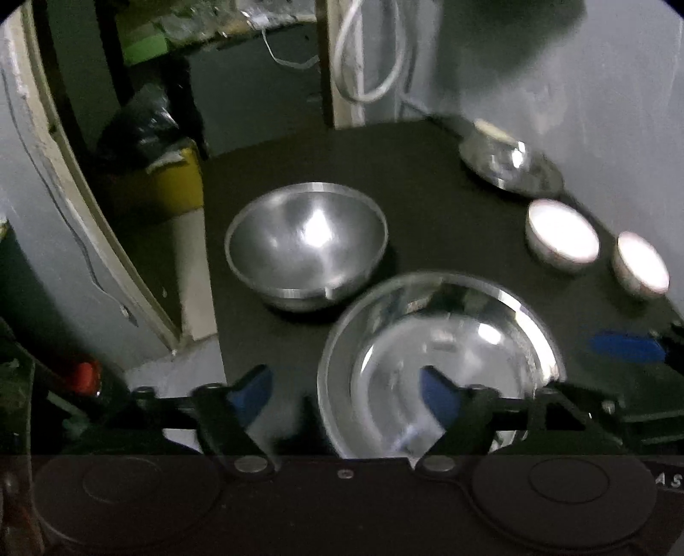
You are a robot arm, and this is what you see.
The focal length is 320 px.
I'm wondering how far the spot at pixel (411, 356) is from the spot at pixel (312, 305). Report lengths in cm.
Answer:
~8.0 centimetres
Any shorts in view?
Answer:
nope
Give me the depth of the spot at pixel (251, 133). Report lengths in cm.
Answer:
~101.2 centimetres
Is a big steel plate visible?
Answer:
yep
